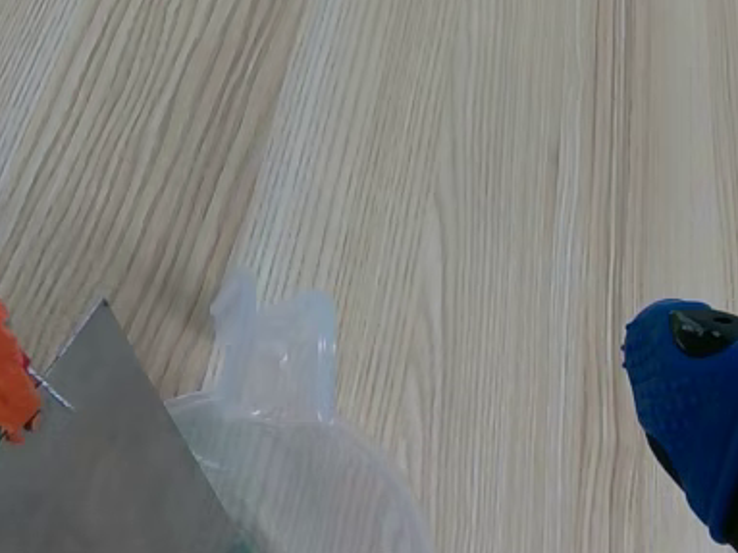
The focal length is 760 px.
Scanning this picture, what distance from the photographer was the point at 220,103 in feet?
1.022

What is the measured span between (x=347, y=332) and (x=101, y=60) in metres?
0.142

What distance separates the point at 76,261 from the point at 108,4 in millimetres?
112

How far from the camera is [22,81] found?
0.922 ft

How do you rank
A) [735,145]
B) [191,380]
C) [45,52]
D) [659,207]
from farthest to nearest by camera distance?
[735,145]
[659,207]
[45,52]
[191,380]

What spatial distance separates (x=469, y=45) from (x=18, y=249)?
236mm

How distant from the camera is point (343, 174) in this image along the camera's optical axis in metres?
0.323

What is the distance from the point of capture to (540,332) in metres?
0.334

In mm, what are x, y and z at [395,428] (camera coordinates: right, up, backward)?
(10, -59, -289)

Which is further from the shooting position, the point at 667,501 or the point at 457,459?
the point at 667,501

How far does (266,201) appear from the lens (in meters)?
0.303

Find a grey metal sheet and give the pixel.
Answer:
(99, 505)

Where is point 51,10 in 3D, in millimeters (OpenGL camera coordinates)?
(-122, 102, -297)

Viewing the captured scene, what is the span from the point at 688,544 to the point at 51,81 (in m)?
0.325

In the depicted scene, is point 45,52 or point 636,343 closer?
point 636,343

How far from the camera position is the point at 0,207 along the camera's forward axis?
26.1 cm

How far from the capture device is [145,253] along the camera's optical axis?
275mm

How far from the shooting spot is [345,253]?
30.9 cm
